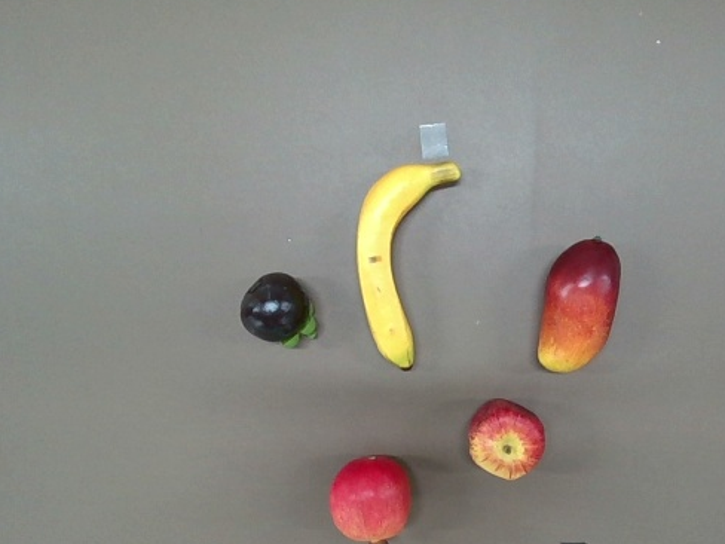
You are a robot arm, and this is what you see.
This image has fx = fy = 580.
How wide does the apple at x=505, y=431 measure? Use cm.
7.0 cm.
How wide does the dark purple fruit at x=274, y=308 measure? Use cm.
6.1 cm.
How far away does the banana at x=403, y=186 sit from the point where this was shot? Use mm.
499 mm.
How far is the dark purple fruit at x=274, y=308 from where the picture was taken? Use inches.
19.8 in.
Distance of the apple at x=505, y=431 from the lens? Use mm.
509 mm.
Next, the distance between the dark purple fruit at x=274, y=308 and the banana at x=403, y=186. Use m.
0.155 m.
